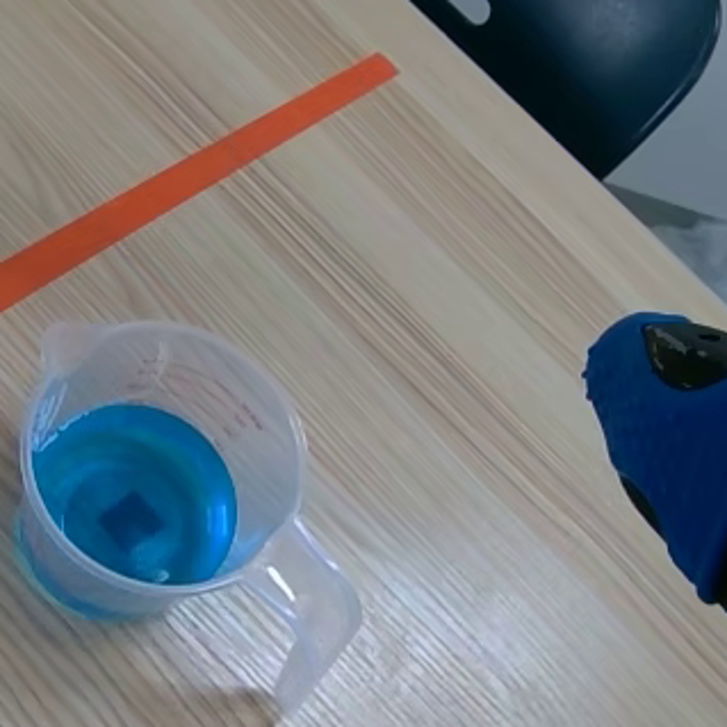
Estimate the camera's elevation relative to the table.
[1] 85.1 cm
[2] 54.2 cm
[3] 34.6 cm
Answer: [3] 34.6 cm
